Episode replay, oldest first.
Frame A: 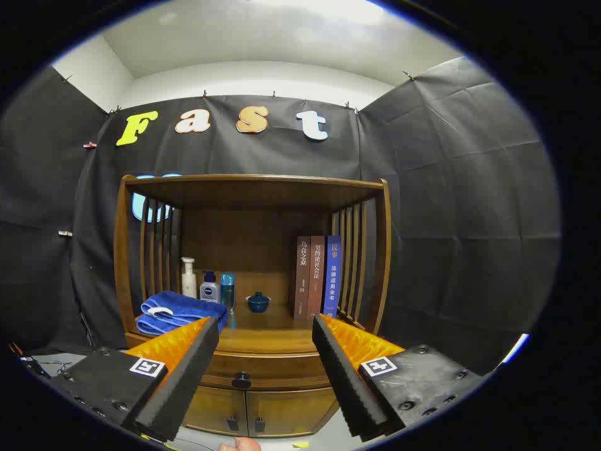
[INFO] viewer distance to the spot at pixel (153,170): 912 millimeters
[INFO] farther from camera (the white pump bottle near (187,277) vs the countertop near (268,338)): the white pump bottle
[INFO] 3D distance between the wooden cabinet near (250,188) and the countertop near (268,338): 382 millimeters
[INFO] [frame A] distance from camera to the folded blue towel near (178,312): 353 millimeters
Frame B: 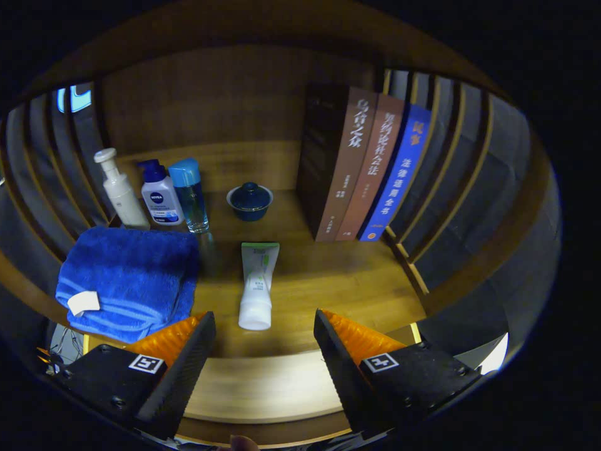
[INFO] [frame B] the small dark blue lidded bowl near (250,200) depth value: 311 millimeters
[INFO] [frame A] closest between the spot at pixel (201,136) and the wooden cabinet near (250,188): the wooden cabinet near (250,188)
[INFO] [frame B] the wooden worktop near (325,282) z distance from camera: 274 millimeters
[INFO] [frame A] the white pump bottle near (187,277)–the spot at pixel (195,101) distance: 1294 millimeters
